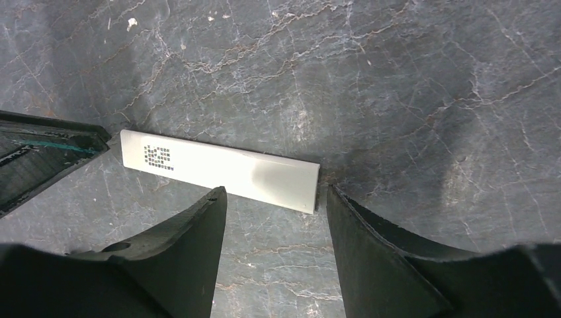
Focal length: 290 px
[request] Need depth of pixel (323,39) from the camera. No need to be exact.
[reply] It's roughly 0.14 m from the lens.
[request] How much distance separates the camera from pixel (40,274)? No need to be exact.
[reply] It's about 0.04 m away.
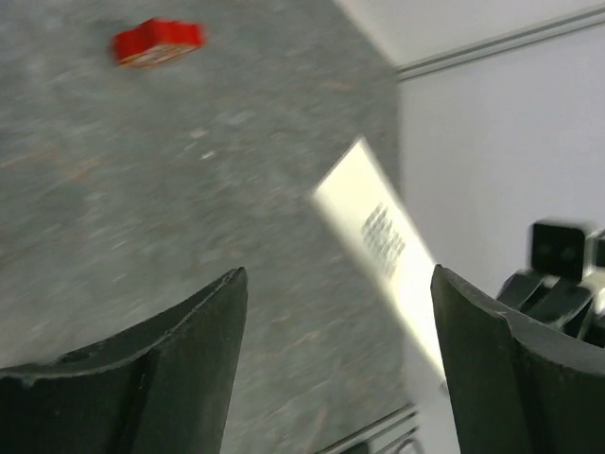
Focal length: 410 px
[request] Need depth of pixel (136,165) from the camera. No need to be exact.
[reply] It's roughly 0.38 m from the lens.
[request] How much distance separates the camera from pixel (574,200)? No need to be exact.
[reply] It's about 0.68 m away.
